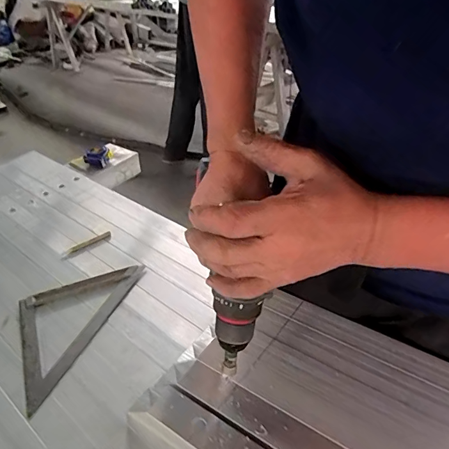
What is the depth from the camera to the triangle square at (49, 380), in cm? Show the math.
Edge pixels: (145, 267), (27, 417)
Actual size across the line of sight ≈ 29.0 cm
Size in the image = √((145 - 27)² + (417 - 267)²) = 191 px
Focal length ≈ 400 px
Depth = focal length · actual size / size in the image = 400 · 29.0 / 191 = 60.7 cm
